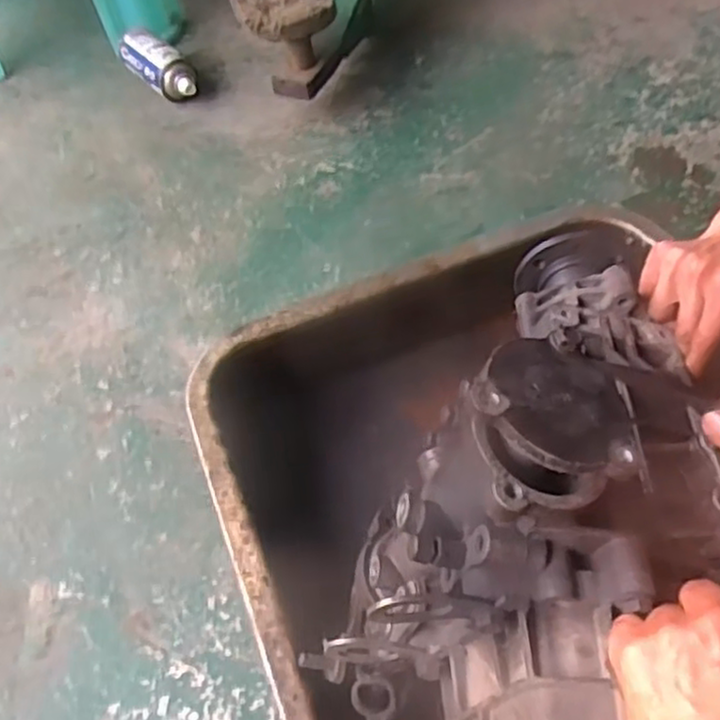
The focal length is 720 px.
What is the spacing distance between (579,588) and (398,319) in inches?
12.79

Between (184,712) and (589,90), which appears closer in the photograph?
(184,712)

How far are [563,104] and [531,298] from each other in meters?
0.458

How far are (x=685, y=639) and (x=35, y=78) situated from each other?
112.7 cm

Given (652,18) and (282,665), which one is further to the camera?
(652,18)

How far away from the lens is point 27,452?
2.190ft

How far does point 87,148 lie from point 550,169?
2.000ft

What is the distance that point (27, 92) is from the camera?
1050 millimetres

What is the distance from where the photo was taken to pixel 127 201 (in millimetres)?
895

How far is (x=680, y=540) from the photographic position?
1.291 feet

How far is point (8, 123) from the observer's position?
1009 mm

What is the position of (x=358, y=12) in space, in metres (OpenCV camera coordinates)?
(-0.002, -0.454, 0.934)

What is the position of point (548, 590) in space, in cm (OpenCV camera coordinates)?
(9.0, 11.1, 34.3)

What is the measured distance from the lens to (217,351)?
59.4cm

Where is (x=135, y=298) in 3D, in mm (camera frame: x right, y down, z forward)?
(-245, -67, 781)

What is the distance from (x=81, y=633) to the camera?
0.562 m

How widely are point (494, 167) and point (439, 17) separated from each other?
0.376 meters

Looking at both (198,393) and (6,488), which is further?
(6,488)

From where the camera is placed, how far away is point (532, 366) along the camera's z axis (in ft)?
1.157

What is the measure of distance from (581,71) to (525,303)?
540 millimetres

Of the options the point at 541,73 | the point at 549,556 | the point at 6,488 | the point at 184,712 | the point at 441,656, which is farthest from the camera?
the point at 541,73

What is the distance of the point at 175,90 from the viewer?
96.7 cm

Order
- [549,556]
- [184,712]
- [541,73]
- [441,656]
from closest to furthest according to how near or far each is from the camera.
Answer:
[549,556] < [441,656] < [184,712] < [541,73]
